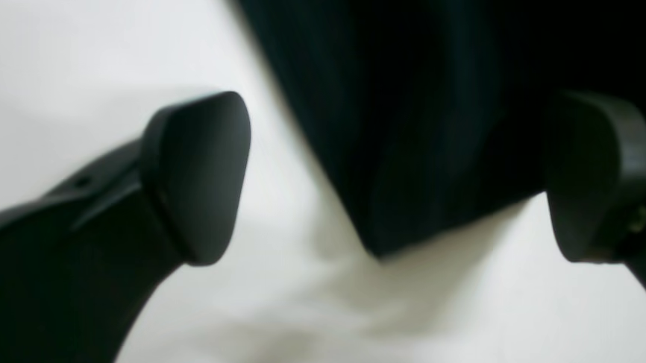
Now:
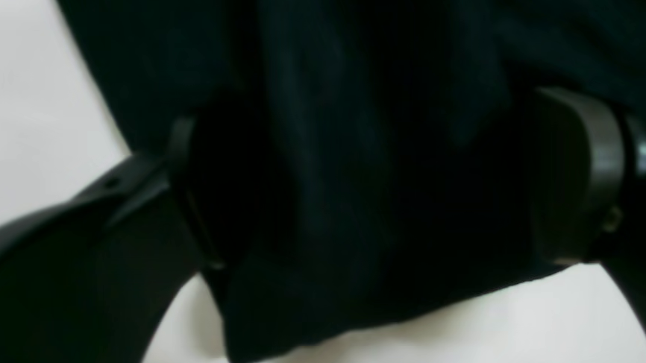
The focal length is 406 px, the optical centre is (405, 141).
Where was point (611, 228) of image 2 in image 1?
on the gripper
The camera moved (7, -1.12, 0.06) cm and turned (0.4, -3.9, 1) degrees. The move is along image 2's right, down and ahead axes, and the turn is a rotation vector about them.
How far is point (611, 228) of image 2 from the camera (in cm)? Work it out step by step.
Same point in image 1: it moves with the camera, so can't triangulate
Estimated depth ≈ 7.5 cm
